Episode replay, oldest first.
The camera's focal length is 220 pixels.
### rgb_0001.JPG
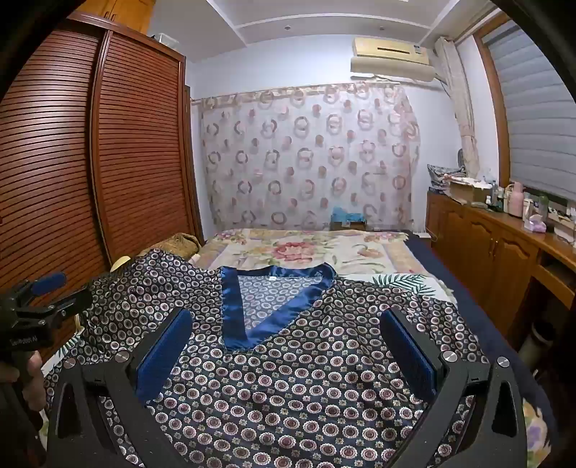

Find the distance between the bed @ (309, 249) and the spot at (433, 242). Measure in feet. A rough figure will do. 5 ft
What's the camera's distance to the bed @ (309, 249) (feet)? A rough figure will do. 4 ft
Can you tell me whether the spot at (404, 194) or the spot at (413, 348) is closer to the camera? the spot at (413, 348)
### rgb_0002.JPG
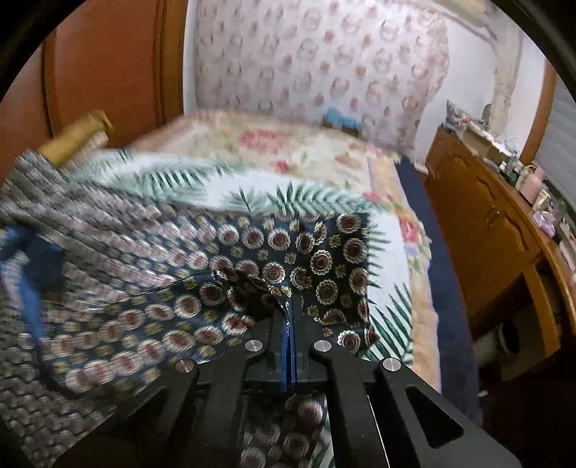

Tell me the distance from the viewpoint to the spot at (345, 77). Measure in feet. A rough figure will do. 5 ft
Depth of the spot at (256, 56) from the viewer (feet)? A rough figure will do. 5 ft
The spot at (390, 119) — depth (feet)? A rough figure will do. 5 ft
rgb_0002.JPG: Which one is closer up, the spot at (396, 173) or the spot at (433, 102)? the spot at (396, 173)
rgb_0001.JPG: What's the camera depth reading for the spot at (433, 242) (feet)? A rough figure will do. 6 ft
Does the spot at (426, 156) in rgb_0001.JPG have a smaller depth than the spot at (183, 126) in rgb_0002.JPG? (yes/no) no
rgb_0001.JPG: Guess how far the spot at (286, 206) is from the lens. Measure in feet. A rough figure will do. 7 ft
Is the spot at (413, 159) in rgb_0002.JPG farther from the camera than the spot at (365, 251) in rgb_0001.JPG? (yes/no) yes
